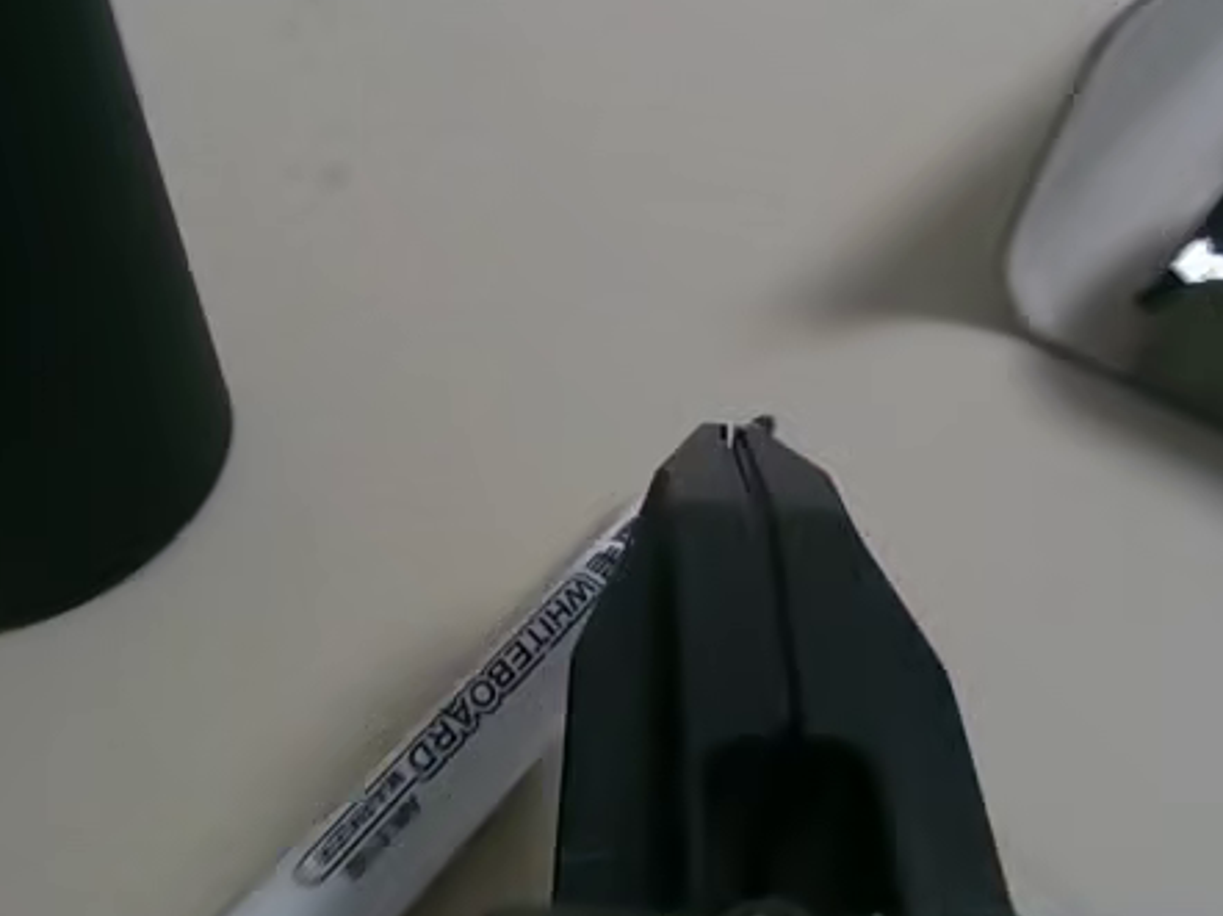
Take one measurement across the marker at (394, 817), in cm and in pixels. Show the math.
Actual span ≈ 1.3 cm
Opposite edges: (363, 787), (442, 864)
Apparent span = √((442 − 363)² + (864 − 787)²) = 110 px
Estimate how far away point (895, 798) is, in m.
0.080
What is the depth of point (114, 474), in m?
0.148
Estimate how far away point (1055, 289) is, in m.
0.198
